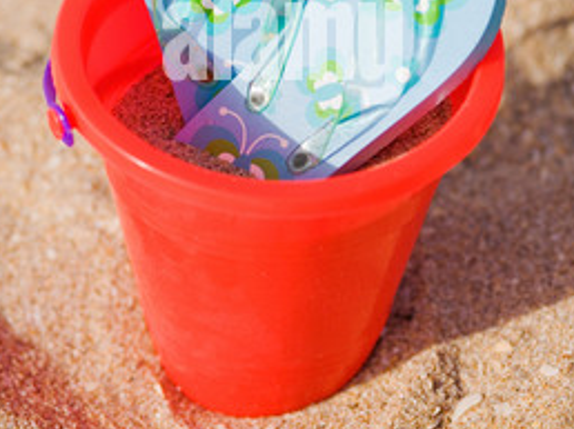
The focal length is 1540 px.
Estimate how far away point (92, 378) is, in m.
0.70
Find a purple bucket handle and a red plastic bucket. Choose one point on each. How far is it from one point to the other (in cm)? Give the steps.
Purple bucket handle: at (56, 112), depth: about 61.3 cm
Red plastic bucket: at (252, 238), depth: about 58.3 cm
Gap across the image: about 9.1 cm
Depth gap = 61.3 - 58.3 = 3.0 cm
Straight-line distance = sqrt(gap across the image^2 + depth gap^2) = sqrt(9.1^2 + 3.0^2) = 9.6 cm
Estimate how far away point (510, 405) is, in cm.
66.5
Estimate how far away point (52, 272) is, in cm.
74.3
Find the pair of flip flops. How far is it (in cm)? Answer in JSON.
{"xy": [261, 1], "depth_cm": 66.8}
